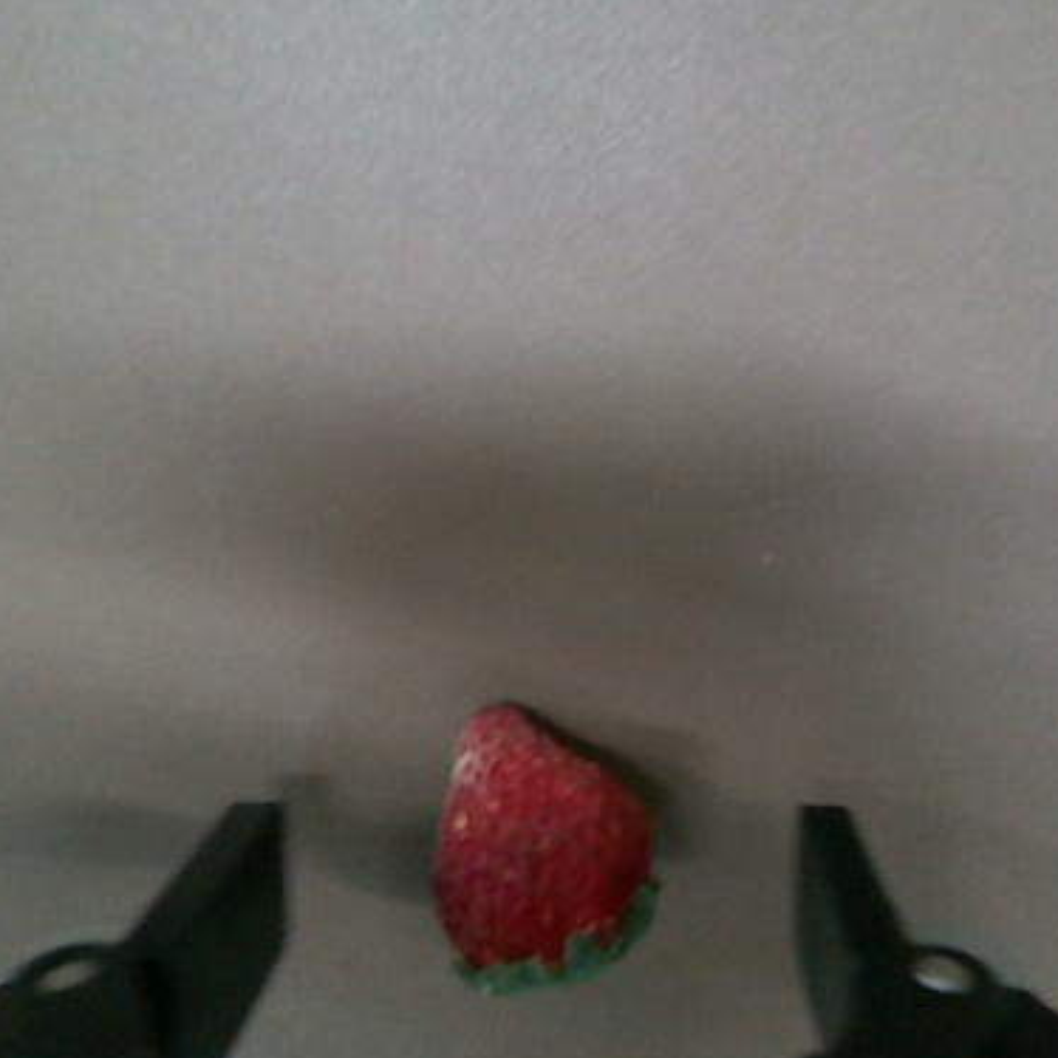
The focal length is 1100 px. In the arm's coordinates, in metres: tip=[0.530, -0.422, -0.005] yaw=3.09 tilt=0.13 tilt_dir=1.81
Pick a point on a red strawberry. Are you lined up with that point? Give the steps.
Red strawberry: pixel (547, 889)
Spot straight below the gripper: (539, 848)
Error right in the image ~ 0.002 m
Error up in the image ~ 0.007 m, ignoring height (the point only appears below the landing spot because of the viewpoint)
Image right, in the arm's axes = (cos(yaw), sin(yaw)) = (cos(3.09), sin(3.09)) = (-0.999, 0.052)
Image up, in the arm's axes = (-sin(yaw), cos(yaw)) = (-0.052, -0.999)
Move = error right * image right + error up * image up = 0.002 * (-0.999, 0.052) + 0.007 * (-0.052, -0.999) = (-0.002, -0.007) m
Goal = tip + move = (0.530, -0.422) + (-0.002, -0.007) = (0.528, -0.429) m
Length of the move = sqrt((-0.002)**2 + (-0.007)**2) = 0.007 m
Lined up (within 0.02 m)? 0.007 < 0.02, so yes
